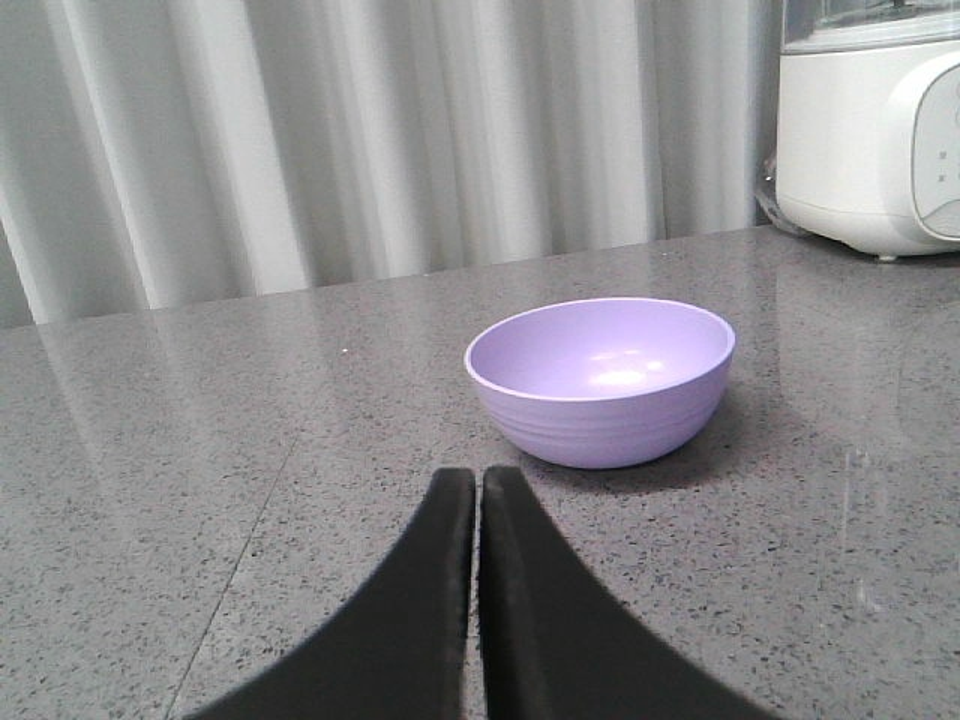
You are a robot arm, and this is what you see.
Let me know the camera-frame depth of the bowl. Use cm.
43.7 centimeters
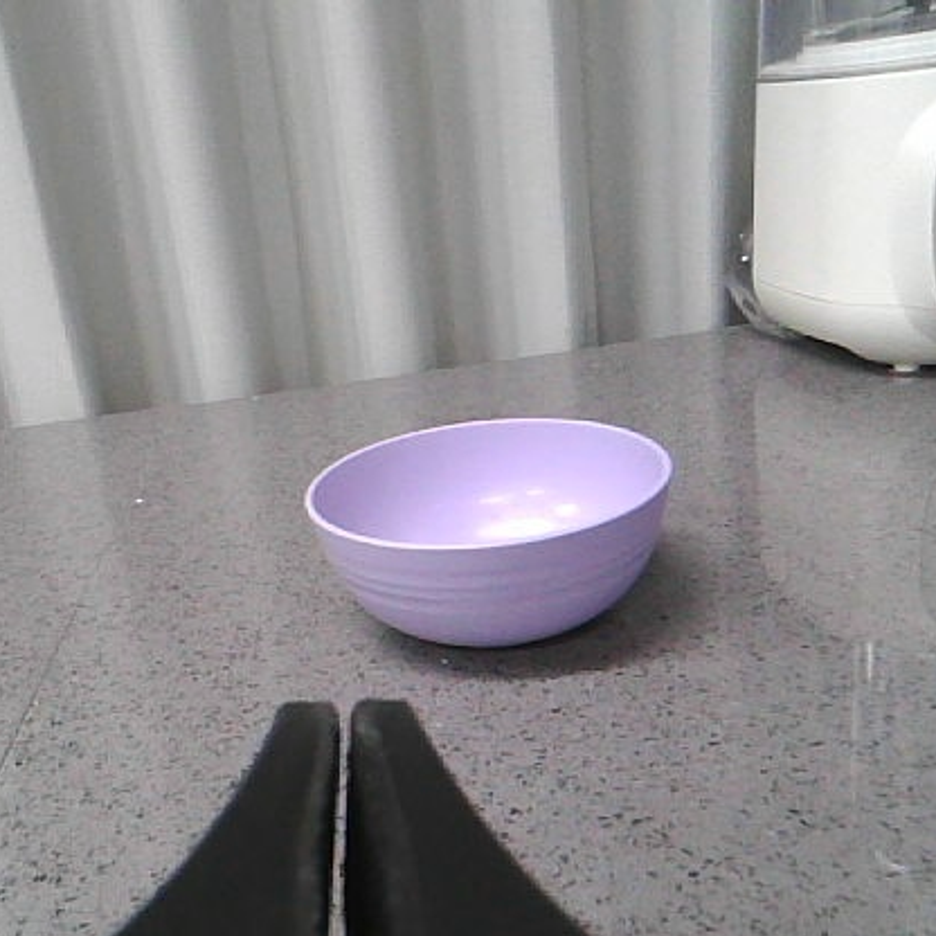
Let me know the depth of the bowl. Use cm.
34.5 centimeters
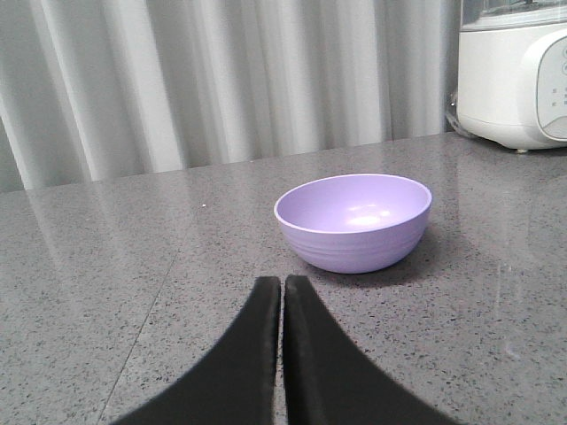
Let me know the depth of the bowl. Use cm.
43.9 centimeters
